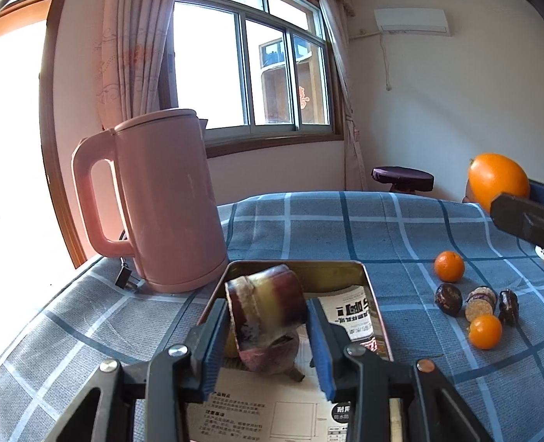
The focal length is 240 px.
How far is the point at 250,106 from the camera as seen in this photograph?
4.592 ft

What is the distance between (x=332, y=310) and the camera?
235 millimetres

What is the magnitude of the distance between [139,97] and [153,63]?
0.160 m

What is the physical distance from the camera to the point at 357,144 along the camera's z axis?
2.273 metres

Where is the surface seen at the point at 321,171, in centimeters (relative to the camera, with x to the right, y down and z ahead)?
(43.9, -44.2, 205.2)

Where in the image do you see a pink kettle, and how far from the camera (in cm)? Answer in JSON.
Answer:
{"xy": [157, 201], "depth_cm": 26.0}

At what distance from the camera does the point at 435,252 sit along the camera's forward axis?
331 mm

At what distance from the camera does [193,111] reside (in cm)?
26.4

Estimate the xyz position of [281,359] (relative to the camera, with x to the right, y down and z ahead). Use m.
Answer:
(0.007, 0.100, 0.151)

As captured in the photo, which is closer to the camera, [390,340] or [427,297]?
[390,340]

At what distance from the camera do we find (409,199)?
40.6 cm

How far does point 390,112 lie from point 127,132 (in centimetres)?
262.3

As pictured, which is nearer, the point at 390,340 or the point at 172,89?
the point at 390,340

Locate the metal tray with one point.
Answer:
(364, 280)

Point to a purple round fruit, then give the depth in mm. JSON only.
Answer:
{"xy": [270, 354], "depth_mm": 149}

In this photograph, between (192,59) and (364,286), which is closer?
(364,286)

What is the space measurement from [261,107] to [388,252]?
1488 mm

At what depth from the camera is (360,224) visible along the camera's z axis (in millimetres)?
397

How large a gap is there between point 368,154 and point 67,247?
2730mm

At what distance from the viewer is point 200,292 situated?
0.943 ft
